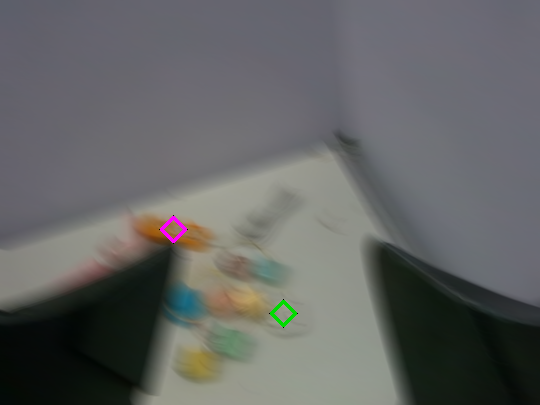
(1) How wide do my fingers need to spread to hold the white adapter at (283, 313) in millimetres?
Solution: 56
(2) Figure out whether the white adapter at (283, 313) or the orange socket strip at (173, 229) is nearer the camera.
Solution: white adapter
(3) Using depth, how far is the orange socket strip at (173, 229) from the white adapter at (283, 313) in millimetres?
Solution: 333
